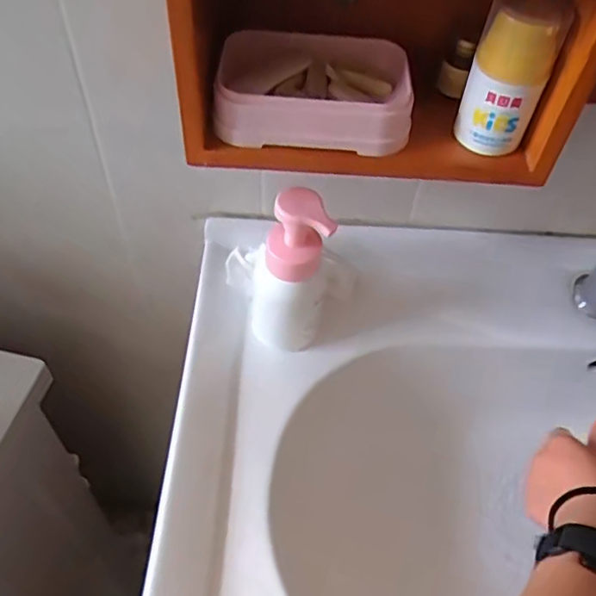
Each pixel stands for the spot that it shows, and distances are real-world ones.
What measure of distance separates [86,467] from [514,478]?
62.0 cm

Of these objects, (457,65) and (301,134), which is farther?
(457,65)

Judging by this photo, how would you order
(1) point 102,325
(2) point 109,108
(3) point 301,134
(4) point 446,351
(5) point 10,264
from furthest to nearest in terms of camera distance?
(1) point 102,325 > (5) point 10,264 > (4) point 446,351 > (2) point 109,108 > (3) point 301,134

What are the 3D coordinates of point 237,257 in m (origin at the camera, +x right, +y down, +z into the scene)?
(-0.059, -0.040, 0.580)

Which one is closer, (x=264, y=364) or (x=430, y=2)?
(x=430, y=2)

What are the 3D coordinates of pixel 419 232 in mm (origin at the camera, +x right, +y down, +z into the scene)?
(123, -67, 604)

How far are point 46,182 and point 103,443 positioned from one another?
45.4cm

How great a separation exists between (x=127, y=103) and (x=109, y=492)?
2.104 ft

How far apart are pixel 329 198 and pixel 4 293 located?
0.41m

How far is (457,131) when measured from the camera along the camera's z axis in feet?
1.34

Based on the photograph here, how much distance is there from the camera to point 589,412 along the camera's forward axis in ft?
2.05

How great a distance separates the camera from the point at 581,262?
607 mm

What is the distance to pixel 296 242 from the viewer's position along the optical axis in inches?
18.01

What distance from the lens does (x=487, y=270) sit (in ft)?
2.02

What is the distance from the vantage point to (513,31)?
0.34 m

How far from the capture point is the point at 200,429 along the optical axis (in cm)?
49.8

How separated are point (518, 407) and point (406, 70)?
1.204 feet

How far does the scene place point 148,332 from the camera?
2.481ft

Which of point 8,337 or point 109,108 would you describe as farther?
point 8,337

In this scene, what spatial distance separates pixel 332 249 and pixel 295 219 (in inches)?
6.77

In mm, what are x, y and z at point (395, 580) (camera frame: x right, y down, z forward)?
(86, 249, 527)

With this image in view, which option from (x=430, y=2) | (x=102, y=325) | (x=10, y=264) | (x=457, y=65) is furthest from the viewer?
(x=102, y=325)

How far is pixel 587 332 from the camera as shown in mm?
579
